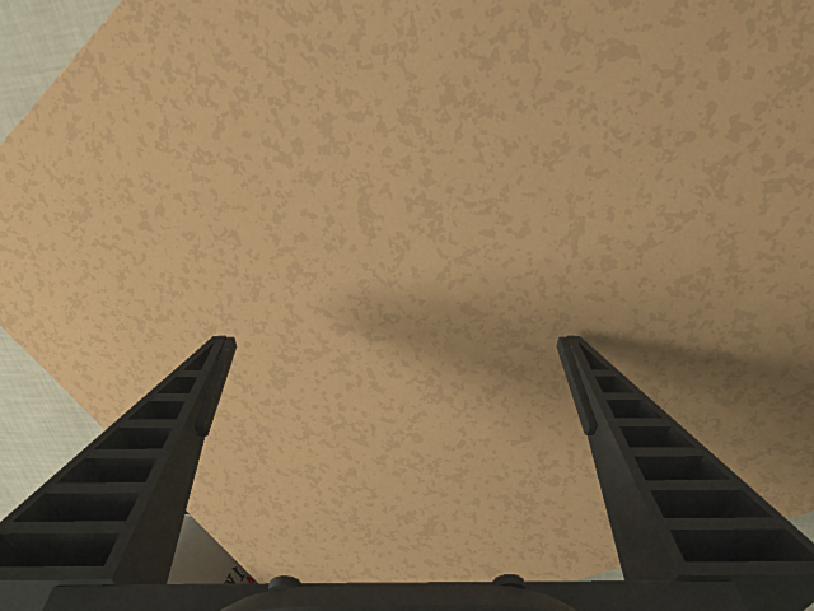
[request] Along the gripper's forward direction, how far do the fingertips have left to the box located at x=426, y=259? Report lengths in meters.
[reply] 0.016 m.
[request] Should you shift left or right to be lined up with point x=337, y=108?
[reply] Left.
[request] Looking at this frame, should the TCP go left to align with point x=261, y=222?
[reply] Yes.
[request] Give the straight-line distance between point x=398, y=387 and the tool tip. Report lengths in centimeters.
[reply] 2.9 cm.
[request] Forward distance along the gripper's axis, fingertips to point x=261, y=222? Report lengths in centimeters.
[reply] 2.8 cm.
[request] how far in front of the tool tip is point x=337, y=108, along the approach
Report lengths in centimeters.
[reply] 3.1 cm.
